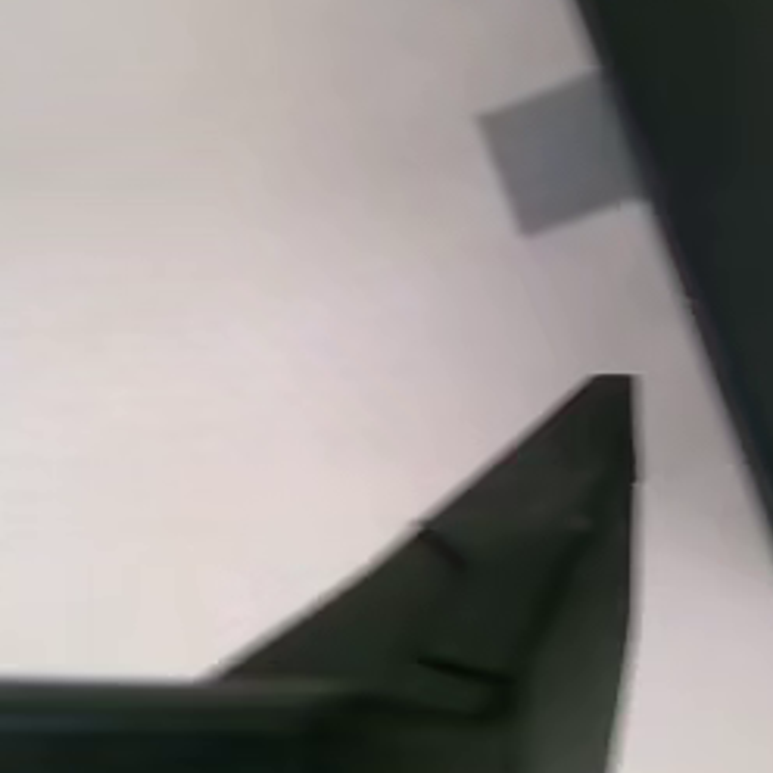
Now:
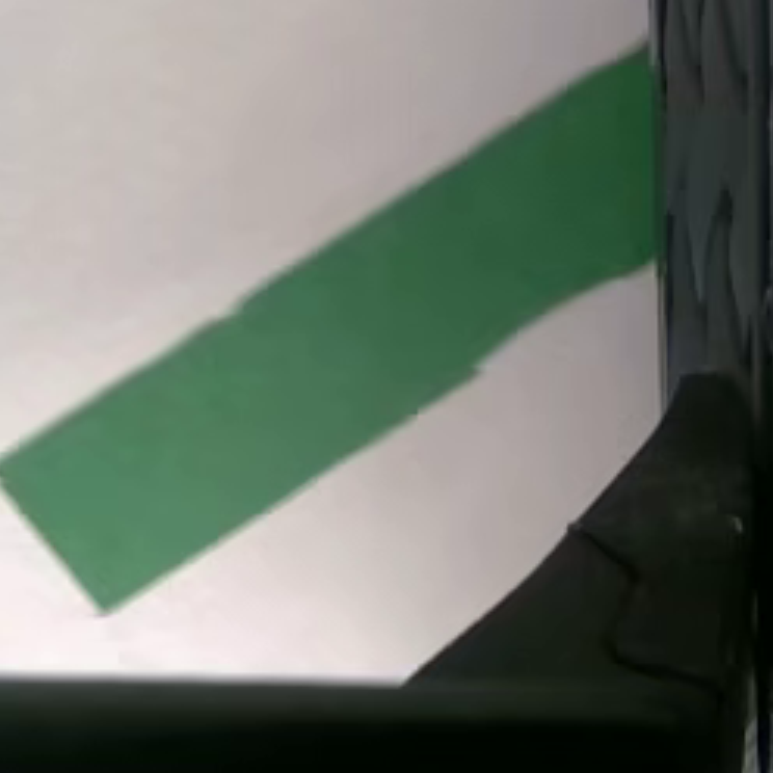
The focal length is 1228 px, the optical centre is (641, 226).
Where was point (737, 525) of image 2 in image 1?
on the gripper
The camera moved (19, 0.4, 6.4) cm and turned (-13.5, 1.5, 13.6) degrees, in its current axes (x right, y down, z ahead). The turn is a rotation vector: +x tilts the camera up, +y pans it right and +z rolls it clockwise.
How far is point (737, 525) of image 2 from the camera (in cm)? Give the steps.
In image 1: it moves with the camera, so can't triangulate
Depth by eye ≈ 7.4 cm
